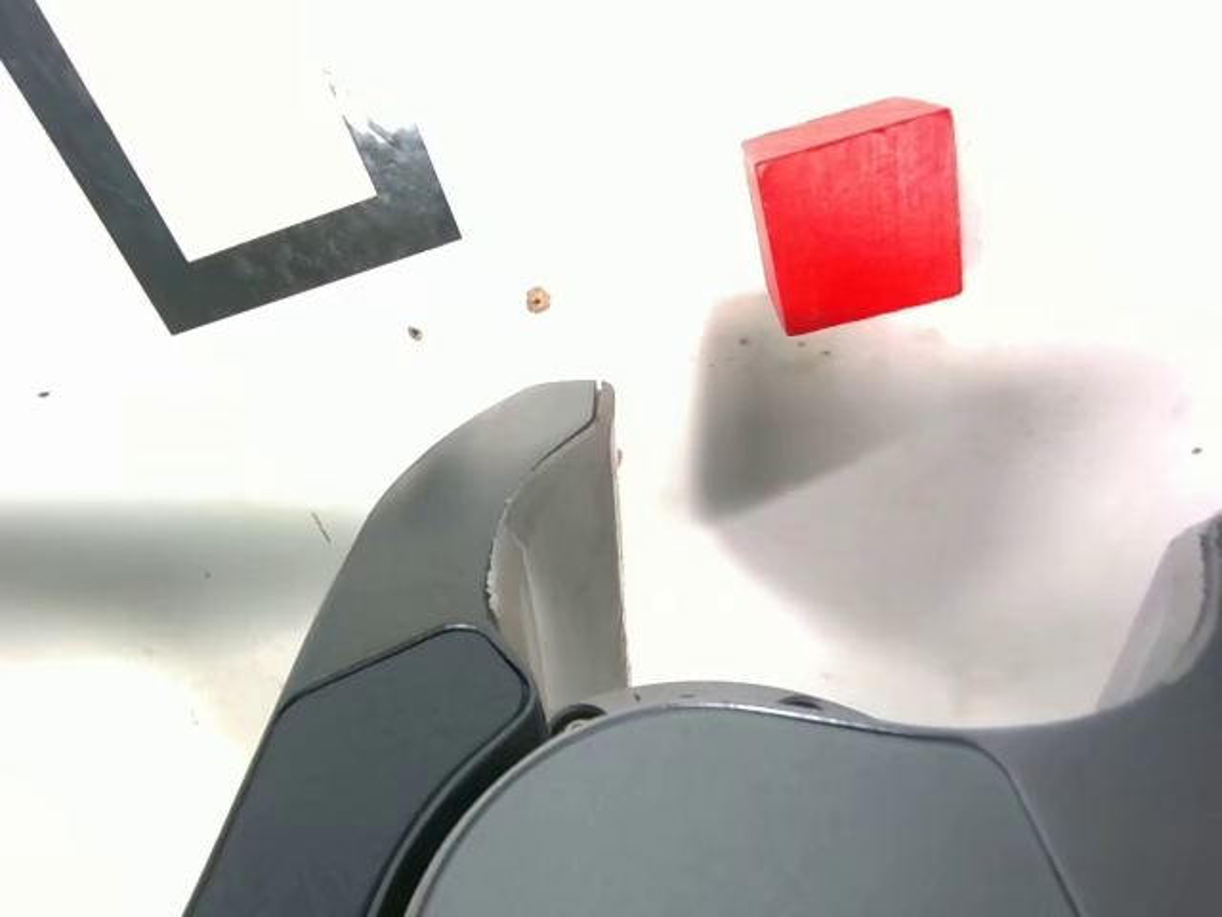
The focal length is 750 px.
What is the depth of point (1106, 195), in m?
0.188
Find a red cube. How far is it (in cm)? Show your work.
Pixel: (854, 190)
Opposite edges: (759, 237), (958, 188)
Size in the image = sqrt((958 - 759)**2 + (237 - 188)**2) = 205 px
Physical size ~ 4.1 cm
Distance from the camera = focal length * physical size / size in the image = 750 * 4.1 / 205 = 15.0 cm
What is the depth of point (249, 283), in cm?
21.3
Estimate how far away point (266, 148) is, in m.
0.194
